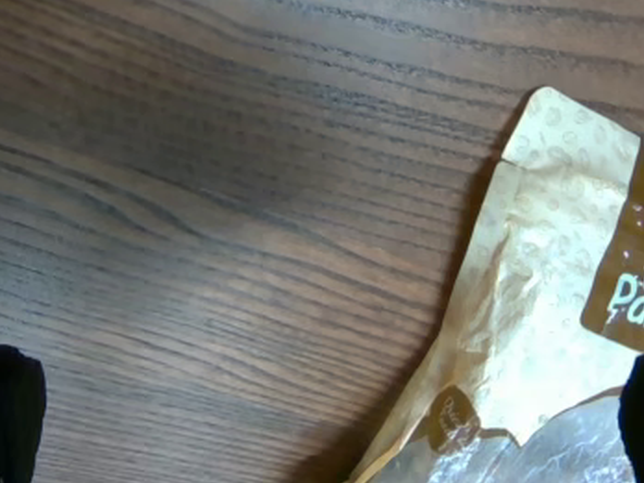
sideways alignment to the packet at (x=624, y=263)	right: 0.099m
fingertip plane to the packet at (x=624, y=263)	0.091m
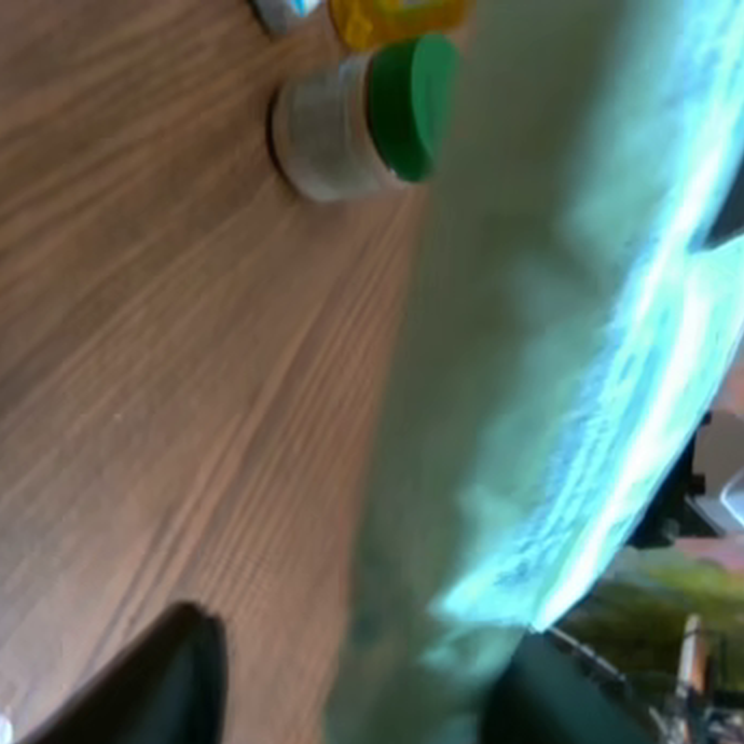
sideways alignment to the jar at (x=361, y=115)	right: 0.010m
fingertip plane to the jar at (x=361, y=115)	0.276m
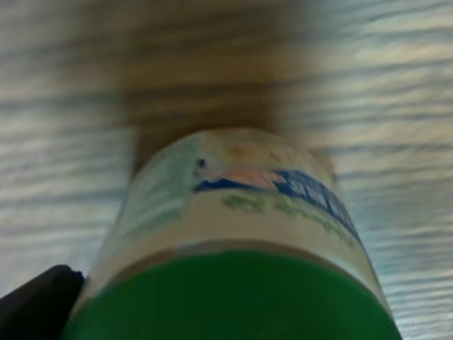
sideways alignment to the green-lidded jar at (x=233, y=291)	left: 0.007m
